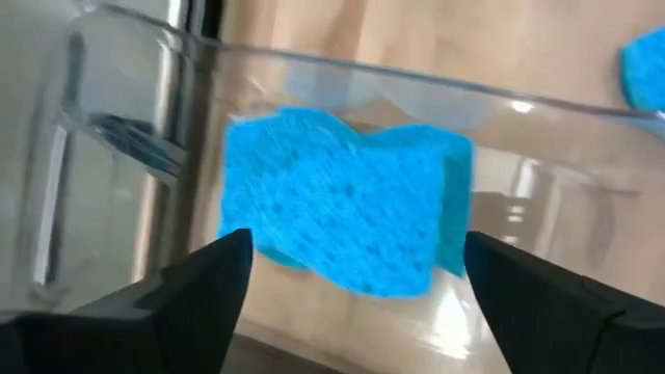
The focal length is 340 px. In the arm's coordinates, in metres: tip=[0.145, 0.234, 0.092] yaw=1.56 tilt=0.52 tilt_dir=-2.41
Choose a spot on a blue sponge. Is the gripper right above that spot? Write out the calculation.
Blue sponge: at (343, 197)
Going straight down, the gripper lands at: (393, 234)
Gap right in the picture ≈ -0.022 m
Gap up in the picture ≈ 0.017 m
Picture right, in the arm's axes = (cos(yaw), sin(yaw)) = (cos(1.56), sin(1.56)) = (0.011, 1.000)
Picture up, in the arm's axes = (-sin(yaw), cos(yaw)) = (-1.000, 0.011)
Move = gap right * picture right + gap up * picture up = -0.022 * (0.011, 1.000) + 0.017 * (-1.000, 0.011) = (-0.017, -0.022) m
Target = tip + move = (0.145, 0.234) + (-0.017, -0.022) = (0.128, 0.212) m
Distance to move = sqrt((-0.017)^2 + (-0.022)^2) = 0.028 m
Lined up (within 0.02 m)? 0.028 >= 0.02, so no
